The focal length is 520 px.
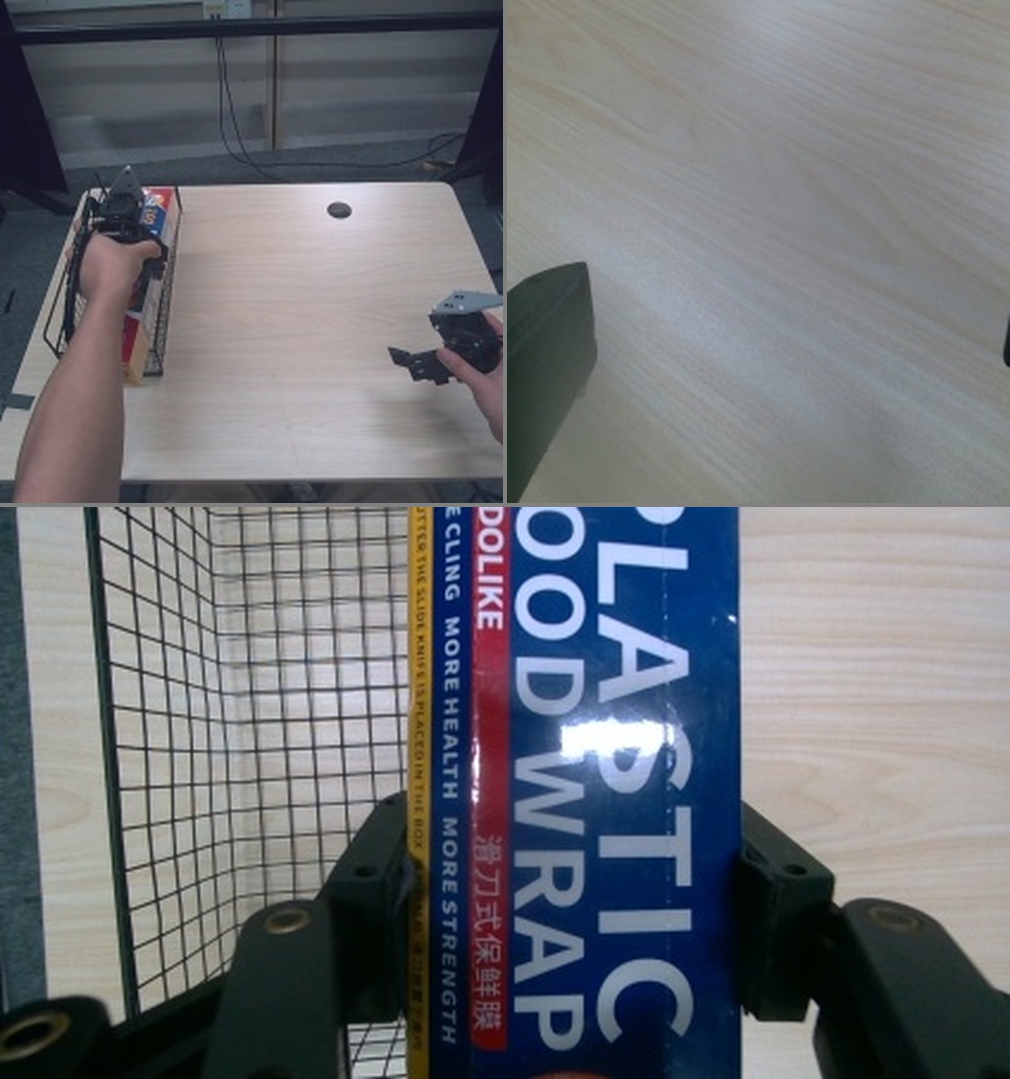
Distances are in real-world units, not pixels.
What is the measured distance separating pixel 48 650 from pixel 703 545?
0.905ft

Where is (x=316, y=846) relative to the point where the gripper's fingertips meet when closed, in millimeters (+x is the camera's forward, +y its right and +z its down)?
(124, -97, 17)

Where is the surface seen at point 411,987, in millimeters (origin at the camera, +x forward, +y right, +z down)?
(77, -14, 29)

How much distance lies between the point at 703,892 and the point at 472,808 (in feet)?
0.12

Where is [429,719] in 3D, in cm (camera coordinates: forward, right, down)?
(7.6, -1.1, -1.1)

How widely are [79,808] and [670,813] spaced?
0.27m

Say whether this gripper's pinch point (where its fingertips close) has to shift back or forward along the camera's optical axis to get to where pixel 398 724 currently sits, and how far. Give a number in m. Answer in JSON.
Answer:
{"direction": "forward", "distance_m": 0.123}

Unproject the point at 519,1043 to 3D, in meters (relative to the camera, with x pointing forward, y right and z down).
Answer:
(0.075, 0.002, 0.036)

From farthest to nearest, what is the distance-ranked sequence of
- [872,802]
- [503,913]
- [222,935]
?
[872,802] → [222,935] → [503,913]

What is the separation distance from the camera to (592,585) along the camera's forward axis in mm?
78

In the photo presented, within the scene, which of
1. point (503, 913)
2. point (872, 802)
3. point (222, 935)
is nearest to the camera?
point (503, 913)

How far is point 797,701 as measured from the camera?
24.1 centimetres

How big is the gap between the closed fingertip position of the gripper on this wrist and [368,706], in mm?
148

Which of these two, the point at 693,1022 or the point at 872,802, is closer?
the point at 693,1022

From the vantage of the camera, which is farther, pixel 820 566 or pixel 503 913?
pixel 820 566

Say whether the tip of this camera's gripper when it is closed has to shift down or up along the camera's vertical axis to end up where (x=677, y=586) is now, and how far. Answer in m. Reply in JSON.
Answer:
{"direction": "up", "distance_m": 0.039}

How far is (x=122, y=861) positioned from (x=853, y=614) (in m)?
0.31

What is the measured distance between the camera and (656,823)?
0.08 meters

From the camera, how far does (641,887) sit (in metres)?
0.08

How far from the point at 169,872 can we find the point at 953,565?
390 mm

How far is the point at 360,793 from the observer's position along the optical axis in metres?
0.24

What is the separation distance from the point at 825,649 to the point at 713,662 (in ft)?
0.67

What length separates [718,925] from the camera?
7.8 cm

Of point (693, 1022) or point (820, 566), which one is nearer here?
point (693, 1022)

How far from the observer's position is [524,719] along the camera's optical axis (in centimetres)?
7.6

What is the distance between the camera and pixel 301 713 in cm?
23.3

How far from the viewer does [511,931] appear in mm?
75
